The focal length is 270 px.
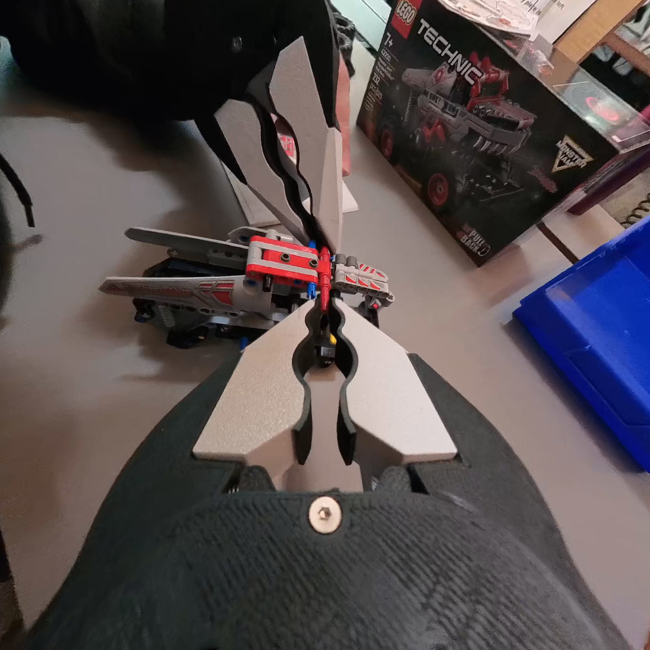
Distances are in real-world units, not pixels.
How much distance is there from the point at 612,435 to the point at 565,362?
3.33 inches

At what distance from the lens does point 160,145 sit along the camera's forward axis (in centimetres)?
28.2

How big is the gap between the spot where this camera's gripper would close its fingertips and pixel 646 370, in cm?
40.7

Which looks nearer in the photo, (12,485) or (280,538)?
(280,538)

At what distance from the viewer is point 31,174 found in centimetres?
23.5

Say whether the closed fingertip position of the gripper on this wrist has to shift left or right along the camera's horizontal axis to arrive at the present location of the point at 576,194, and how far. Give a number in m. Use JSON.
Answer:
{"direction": "right", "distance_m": 0.221}

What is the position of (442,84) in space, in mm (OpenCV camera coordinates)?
(117, -238, 269)

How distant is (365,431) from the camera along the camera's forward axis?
6.8 centimetres

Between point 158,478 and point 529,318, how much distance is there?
33.7 centimetres

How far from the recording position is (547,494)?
0.742 ft

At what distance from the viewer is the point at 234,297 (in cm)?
15.4

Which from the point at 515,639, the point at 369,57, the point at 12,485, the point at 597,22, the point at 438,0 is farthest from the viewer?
the point at 369,57

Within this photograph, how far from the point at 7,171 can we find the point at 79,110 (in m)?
0.129

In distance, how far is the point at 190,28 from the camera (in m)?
0.144

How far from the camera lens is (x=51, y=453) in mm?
165

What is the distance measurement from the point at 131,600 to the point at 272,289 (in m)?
0.128

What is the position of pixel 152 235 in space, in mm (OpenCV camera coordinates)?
(-98, -51, 155)

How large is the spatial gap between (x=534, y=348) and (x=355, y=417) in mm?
304

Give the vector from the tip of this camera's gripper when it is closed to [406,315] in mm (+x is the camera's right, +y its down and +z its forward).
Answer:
(81, 5, 116)

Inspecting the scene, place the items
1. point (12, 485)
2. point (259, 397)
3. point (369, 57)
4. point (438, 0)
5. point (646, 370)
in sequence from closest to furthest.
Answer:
1. point (259, 397)
2. point (12, 485)
3. point (438, 0)
4. point (646, 370)
5. point (369, 57)

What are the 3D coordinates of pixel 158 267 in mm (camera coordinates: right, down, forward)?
(-101, -35, 167)

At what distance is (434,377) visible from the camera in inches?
3.34

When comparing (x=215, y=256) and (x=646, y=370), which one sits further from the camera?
(x=646, y=370)

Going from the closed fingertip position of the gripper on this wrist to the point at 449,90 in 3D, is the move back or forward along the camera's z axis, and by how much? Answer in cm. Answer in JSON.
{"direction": "forward", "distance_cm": 11.4}

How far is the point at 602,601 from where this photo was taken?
0.661 feet

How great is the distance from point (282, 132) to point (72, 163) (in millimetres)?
196

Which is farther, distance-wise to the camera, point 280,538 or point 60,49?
point 60,49
